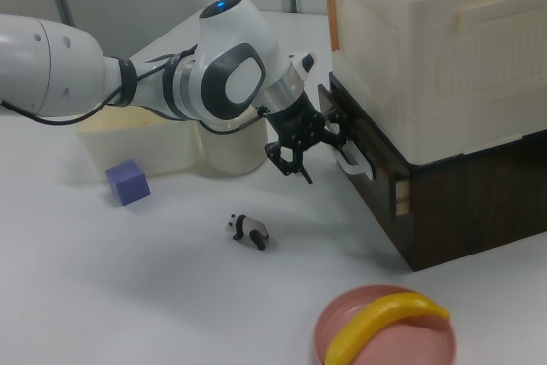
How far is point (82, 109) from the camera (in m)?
0.674
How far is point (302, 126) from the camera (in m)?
0.932
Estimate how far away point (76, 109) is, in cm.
66.6
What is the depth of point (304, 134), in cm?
97.1
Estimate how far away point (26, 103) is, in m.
0.625
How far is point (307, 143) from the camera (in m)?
0.981
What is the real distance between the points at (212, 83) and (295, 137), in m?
0.227
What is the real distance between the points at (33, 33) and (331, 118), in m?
0.498
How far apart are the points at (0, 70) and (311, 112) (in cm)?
48.1
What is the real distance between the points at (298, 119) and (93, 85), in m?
0.356
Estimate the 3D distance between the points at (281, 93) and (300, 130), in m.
0.078
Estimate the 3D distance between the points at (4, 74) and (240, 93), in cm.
31.0
